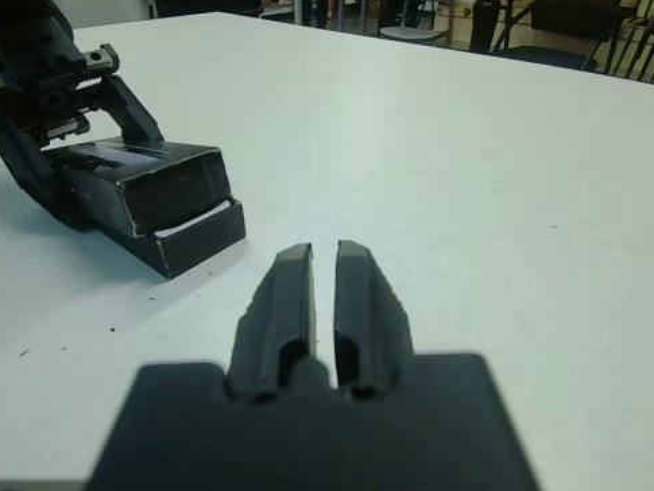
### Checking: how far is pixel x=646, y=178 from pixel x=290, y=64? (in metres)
0.419 metres.

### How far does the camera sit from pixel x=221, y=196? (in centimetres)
20.4 centimetres.

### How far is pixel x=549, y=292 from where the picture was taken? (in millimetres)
188 millimetres.

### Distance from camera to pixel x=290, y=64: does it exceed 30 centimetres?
Yes.

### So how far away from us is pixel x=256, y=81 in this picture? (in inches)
18.5 inches.

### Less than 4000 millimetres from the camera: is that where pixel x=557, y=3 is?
Yes.

